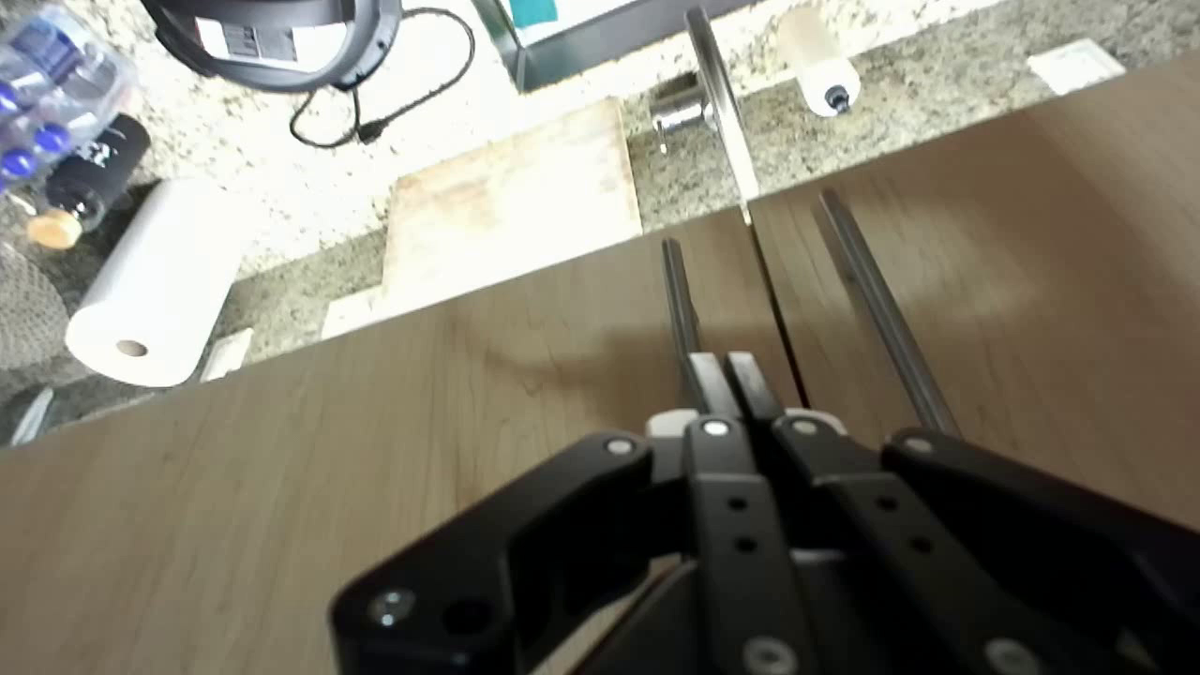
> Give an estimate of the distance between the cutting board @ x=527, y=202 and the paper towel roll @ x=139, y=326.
Roughly 53.1 centimetres.
